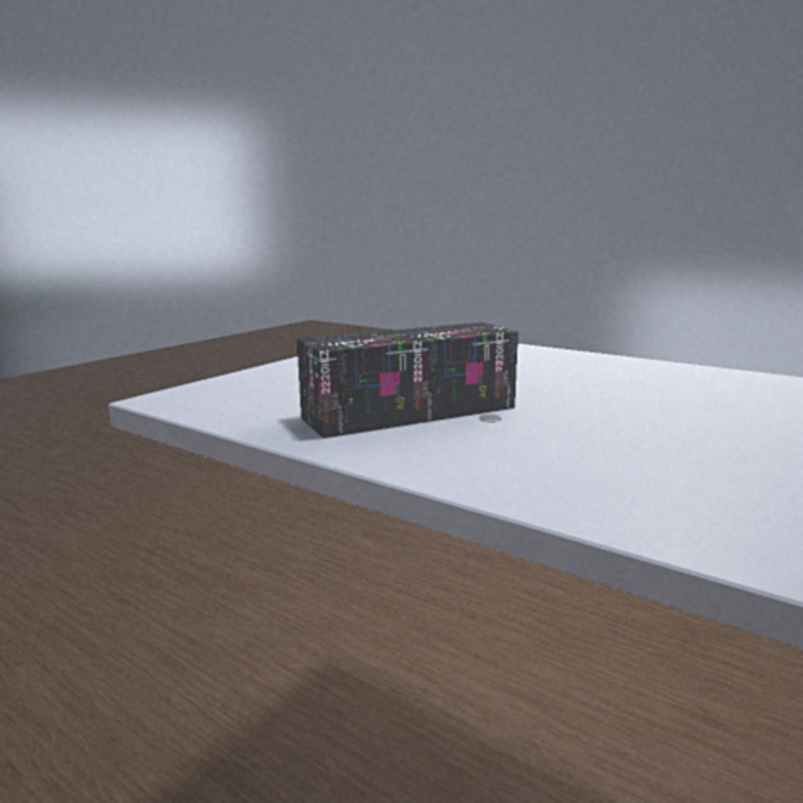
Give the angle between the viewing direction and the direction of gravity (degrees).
74°
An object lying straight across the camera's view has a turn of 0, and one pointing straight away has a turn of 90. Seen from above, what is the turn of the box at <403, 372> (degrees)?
26°
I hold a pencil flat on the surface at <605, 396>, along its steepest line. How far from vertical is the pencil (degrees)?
90°
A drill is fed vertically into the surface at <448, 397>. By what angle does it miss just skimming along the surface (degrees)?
0°
